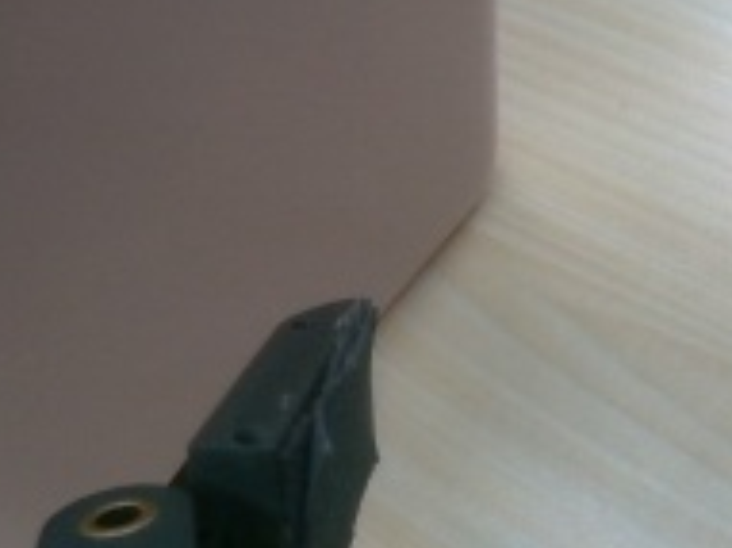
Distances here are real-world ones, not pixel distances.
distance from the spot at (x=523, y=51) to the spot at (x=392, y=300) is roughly 9.6 centimetres
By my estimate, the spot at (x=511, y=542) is 16.4 centimetres from the camera.
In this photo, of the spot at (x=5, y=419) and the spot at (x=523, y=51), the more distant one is the spot at (x=523, y=51).
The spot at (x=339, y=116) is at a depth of 15.5 centimetres.
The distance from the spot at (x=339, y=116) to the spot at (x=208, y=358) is 4.9 centimetres.
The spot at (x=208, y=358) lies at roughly 14.6 centimetres from the camera.
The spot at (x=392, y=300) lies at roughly 20.0 centimetres from the camera.
